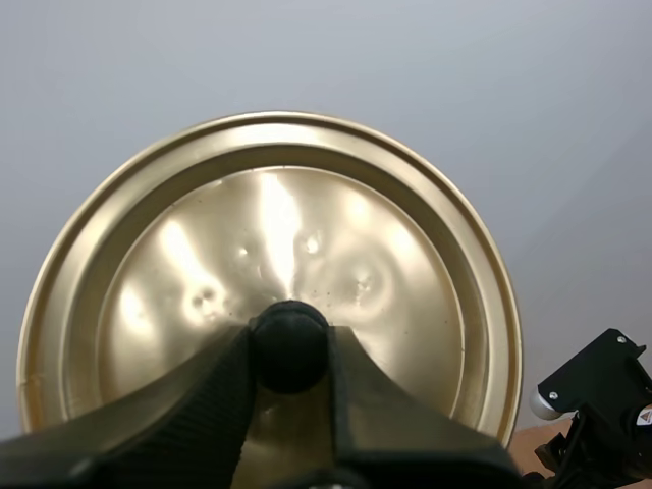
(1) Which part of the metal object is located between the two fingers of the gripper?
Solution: The black knob
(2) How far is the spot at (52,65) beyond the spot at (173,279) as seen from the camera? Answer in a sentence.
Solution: The depth of the spot at (52,65) minus the depth of the spot at (173,279) comes out to 22.2 centimetres.
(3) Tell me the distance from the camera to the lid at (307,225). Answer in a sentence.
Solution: From where the picture was taken, the lid at (307,225) is about 15.0 centimetres away.
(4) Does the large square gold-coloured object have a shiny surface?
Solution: It is shiny, but round, not square.
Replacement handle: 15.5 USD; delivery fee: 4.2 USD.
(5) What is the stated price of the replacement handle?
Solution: 15.5 USD
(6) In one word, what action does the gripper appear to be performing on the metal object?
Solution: Grasping
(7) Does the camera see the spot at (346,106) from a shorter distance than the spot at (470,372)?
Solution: No
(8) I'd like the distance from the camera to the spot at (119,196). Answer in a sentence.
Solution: Seen from the camera, the spot at (119,196) lies at a depth of 14.0 centimetres.
